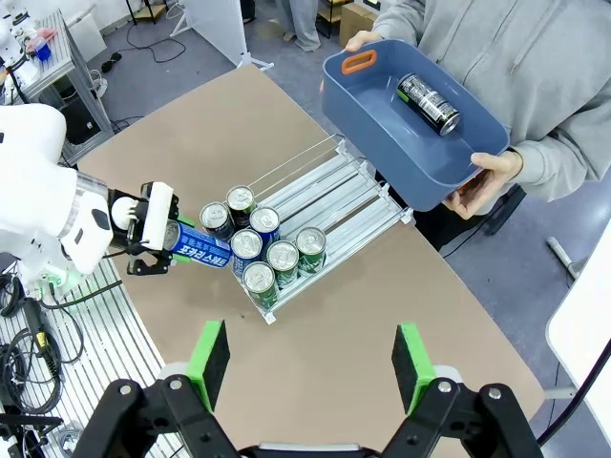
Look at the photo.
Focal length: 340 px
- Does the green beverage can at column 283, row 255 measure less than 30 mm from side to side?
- nope
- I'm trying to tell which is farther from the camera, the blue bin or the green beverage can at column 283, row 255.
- the green beverage can
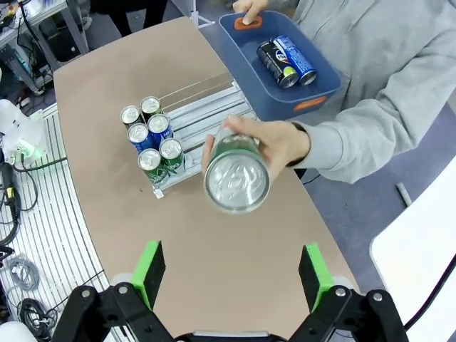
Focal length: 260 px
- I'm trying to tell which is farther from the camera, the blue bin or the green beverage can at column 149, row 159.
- the green beverage can
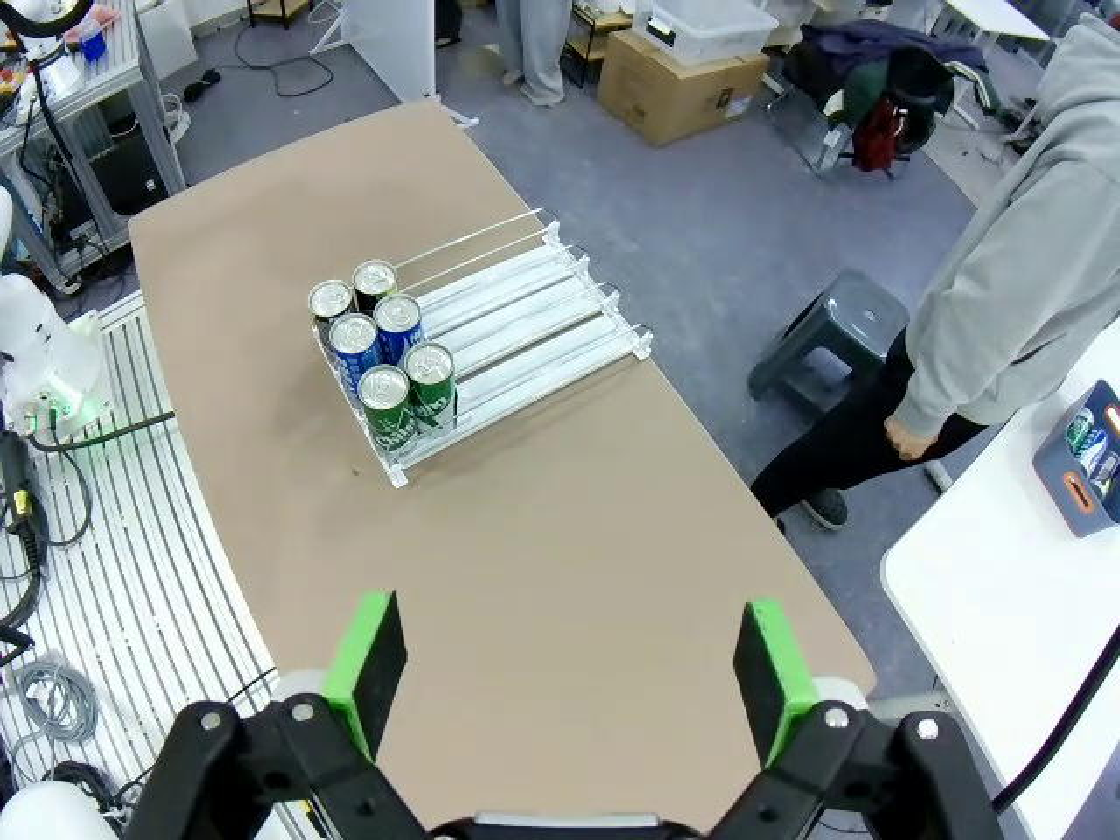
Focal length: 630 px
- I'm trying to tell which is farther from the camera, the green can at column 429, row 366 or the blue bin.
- the blue bin
